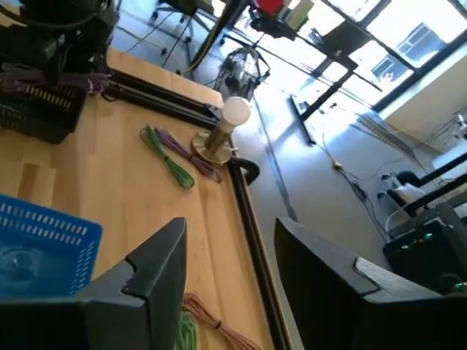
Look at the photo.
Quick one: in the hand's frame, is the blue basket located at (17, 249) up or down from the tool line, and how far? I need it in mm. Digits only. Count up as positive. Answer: -170
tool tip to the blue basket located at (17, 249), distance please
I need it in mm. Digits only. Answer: 387
